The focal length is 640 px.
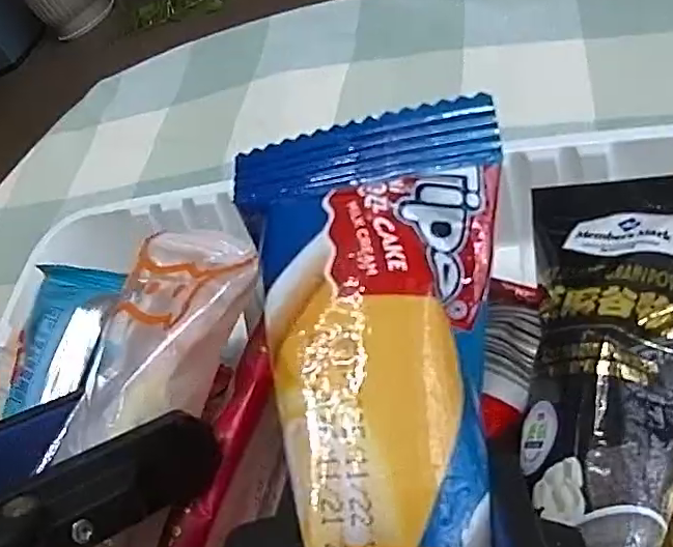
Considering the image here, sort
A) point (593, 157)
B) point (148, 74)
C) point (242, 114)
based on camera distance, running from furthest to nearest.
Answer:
point (148, 74), point (242, 114), point (593, 157)

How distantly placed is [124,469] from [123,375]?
0.037m

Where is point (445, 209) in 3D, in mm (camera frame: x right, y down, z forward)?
(21, -13, 123)

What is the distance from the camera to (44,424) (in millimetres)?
150

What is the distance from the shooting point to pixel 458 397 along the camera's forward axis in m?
0.105

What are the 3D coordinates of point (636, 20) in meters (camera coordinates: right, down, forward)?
(0.128, -0.114, 0.240)

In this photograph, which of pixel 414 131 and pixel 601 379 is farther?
pixel 414 131

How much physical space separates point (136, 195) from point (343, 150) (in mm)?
194

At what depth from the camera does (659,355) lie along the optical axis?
0.357 ft

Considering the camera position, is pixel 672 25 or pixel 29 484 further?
pixel 672 25

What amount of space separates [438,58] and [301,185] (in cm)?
17.2

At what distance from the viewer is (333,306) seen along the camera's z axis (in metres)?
0.113

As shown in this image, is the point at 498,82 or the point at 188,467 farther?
the point at 498,82

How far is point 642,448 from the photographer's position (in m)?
0.101

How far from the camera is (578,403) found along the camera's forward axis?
10.7cm

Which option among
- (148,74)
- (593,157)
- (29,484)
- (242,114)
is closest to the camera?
(29,484)

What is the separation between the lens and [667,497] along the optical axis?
0.328ft

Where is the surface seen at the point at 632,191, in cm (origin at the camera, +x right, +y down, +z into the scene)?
(6.5, -1.9, 12.9)

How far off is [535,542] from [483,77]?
213 millimetres

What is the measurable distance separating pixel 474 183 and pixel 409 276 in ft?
0.084

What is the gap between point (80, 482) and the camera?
0.350ft

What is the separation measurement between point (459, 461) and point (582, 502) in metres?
0.023

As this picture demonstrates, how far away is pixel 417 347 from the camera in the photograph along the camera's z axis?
108 mm
